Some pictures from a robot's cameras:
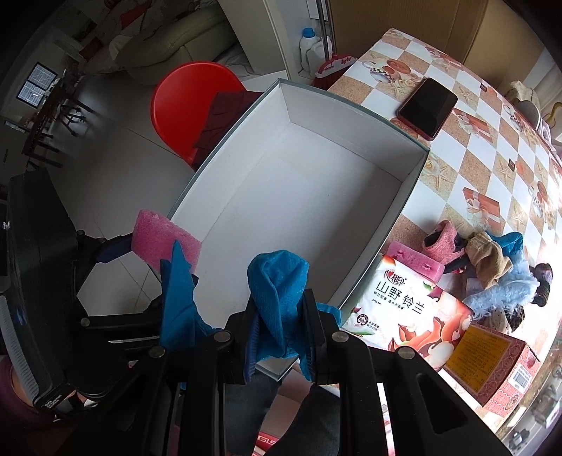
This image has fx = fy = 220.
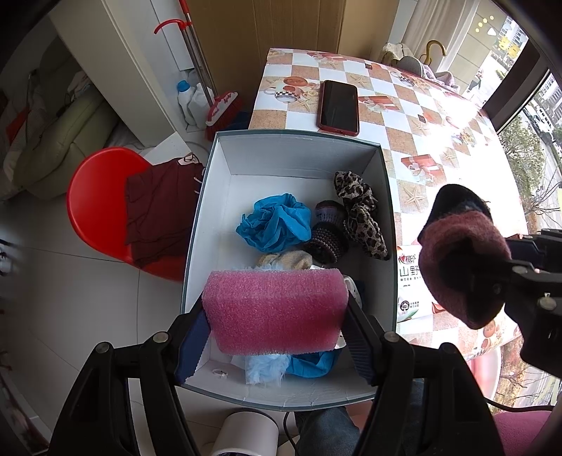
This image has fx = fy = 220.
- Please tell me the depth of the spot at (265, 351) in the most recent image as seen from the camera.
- About 10.4 cm from the camera.
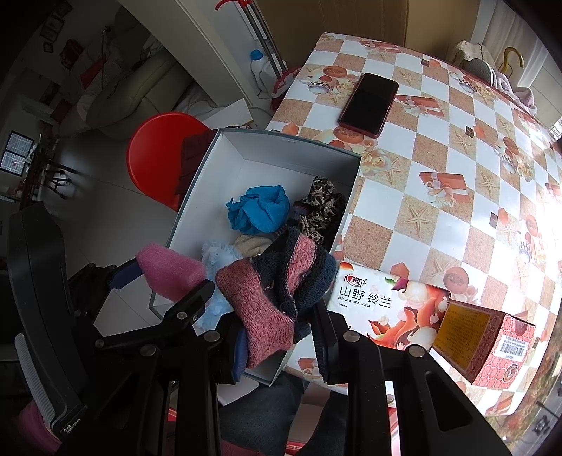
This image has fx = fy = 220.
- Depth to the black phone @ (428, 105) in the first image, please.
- Approximately 26.1 cm.
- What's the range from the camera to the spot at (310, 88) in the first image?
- 21.3 cm from the camera.
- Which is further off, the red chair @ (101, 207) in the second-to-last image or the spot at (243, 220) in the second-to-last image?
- the red chair @ (101, 207) in the second-to-last image
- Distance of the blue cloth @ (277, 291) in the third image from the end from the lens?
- It's about 10.4 cm away.
